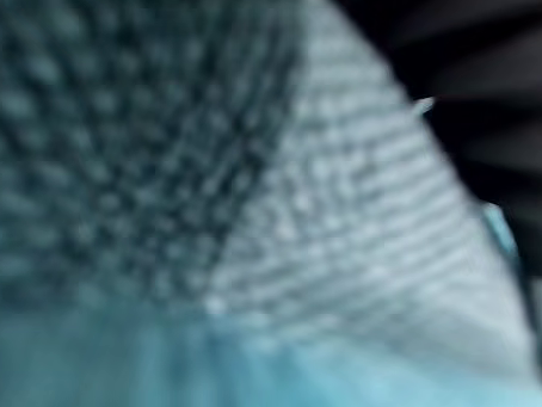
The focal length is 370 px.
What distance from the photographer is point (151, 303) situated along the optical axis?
76 millimetres

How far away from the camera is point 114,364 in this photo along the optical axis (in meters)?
0.063

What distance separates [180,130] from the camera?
0.072 metres

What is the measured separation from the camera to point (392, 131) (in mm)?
91

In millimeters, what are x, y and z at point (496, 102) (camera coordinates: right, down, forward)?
(42, -19, 68)

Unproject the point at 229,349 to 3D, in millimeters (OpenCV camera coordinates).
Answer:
(-8, 28, 72)

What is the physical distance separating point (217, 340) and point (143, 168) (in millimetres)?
35

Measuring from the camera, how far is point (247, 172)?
0.299 feet

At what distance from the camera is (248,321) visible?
3.75 inches

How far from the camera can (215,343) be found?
2.84 inches

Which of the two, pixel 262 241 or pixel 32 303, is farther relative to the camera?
pixel 262 241

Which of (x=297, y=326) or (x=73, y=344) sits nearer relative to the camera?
(x=73, y=344)

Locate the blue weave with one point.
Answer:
(165, 232)

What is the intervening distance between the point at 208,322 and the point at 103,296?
0.066 feet

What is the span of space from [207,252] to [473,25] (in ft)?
0.245

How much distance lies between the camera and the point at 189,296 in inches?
3.53

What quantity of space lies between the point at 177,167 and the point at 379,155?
50 millimetres
